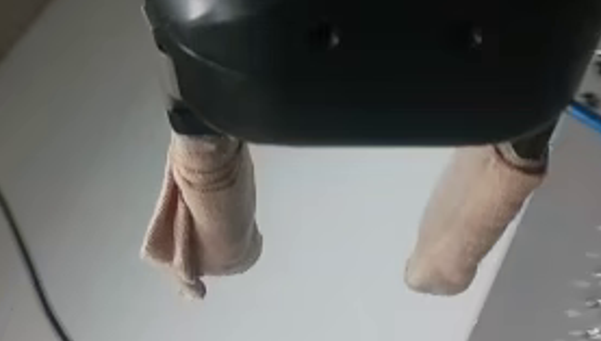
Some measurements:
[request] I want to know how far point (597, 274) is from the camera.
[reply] 38.2 cm
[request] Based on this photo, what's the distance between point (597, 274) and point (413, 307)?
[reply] 11.1 cm
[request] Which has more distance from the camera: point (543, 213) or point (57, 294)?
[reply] point (57, 294)
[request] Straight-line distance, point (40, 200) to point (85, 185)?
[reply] 5.3 cm
